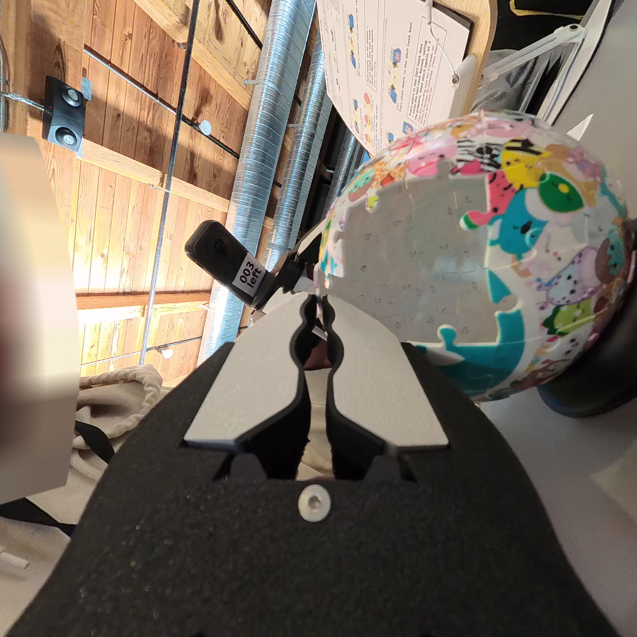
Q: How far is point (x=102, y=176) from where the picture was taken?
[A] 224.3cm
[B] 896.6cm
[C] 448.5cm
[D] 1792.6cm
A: A
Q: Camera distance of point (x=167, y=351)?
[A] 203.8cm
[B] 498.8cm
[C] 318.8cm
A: C
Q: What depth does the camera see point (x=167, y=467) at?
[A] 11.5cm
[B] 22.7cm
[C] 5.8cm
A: C
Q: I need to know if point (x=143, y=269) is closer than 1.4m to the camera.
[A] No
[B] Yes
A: A
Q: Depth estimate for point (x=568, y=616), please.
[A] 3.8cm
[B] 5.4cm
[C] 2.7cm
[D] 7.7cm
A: A
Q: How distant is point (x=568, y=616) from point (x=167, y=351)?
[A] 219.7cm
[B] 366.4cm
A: B
